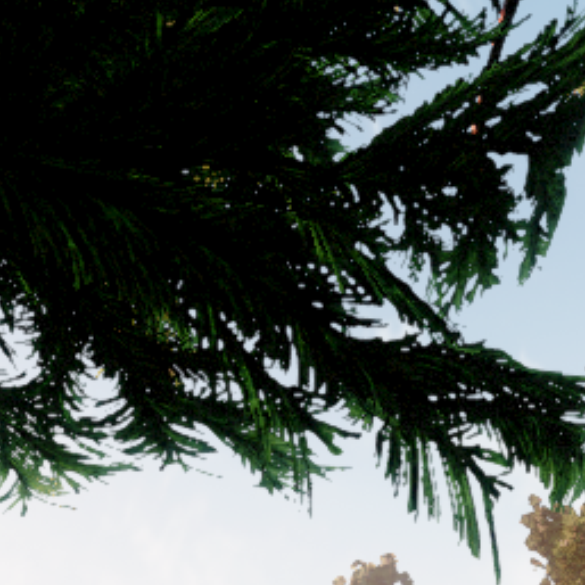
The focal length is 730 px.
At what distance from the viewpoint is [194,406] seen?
2.69m

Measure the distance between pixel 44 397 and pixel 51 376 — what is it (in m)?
0.09

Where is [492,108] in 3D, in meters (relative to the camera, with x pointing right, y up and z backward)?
(0.64, 0.55, -2.43)

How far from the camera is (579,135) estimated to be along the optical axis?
9.57 ft

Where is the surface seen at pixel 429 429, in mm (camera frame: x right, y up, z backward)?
(515, -534, -2671)

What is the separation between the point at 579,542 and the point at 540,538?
6717 millimetres

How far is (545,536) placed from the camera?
2248 inches

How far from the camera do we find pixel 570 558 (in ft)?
158

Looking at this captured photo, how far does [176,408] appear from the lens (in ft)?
8.78

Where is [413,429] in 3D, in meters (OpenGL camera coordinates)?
(0.45, -0.53, -2.63)

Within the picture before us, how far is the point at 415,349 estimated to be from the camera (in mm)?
2313

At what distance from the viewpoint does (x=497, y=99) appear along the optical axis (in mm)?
2368

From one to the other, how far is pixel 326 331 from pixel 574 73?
1.10 m

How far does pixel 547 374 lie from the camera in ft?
7.14

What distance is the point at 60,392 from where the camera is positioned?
2.55 metres
